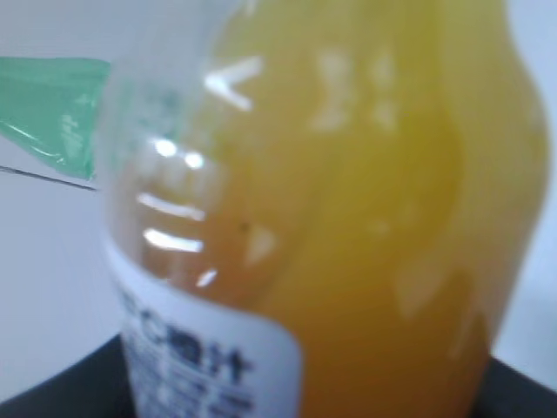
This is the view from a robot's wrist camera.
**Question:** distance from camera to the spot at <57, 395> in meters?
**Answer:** Its depth is about 0.07m.

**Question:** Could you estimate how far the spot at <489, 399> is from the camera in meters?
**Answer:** Depth: 0.07m.

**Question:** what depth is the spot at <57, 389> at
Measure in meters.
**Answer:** About 0.07m from the camera.

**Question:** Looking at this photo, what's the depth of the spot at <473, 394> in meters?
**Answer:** Maybe 0.07m.

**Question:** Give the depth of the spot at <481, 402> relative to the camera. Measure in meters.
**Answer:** 0.06m or so.

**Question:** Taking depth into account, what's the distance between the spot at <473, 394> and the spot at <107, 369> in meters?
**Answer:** 0.06m

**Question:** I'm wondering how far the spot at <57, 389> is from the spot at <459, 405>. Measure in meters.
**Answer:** Just about 0.06m.

